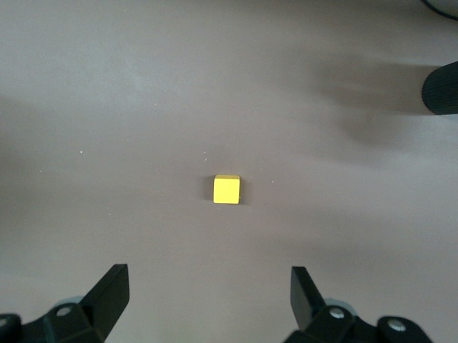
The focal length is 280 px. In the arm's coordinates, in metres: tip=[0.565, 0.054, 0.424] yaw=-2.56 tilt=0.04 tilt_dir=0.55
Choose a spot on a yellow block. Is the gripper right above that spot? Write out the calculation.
Yellow block: at (226, 191)
Going straight down, the gripper lands at: (230, 181)
Error right in the picture ≈ -0.008 m
Error up in the picture ≈ -0.019 m
Picture right, in the arm's axes = (cos(yaw), sin(yaw)) = (cos(-2.56), sin(-2.56)) = (-0.836, -0.549)
Picture up, in the arm's axes = (-sin(yaw), cos(yaw)) = (0.549, -0.836)
Move = error right × picture right + error up × picture up = -0.008 × (-0.836, -0.549) + (-0.019) × (0.549, -0.836) = (-0.004, 0.020) m
New position = tip + move = (0.565, 0.054) + (-0.004, 0.020) = (0.561, 0.074) m
Length of the move = √((-0.004)² + 0.020²) = 0.02040 m
Lined up (within 0.02 m)? 0.02040 ≥ 0.02, so no
